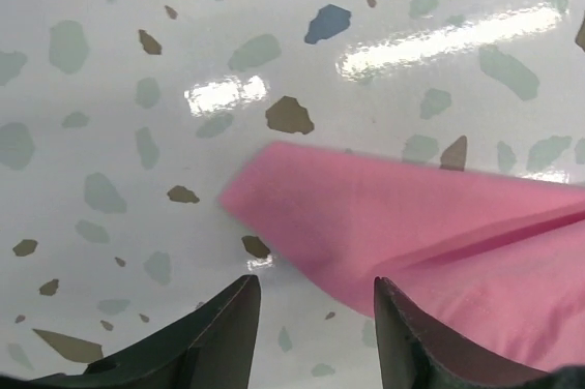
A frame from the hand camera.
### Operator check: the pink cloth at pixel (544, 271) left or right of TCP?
Right

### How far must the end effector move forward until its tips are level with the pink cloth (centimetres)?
2.9cm

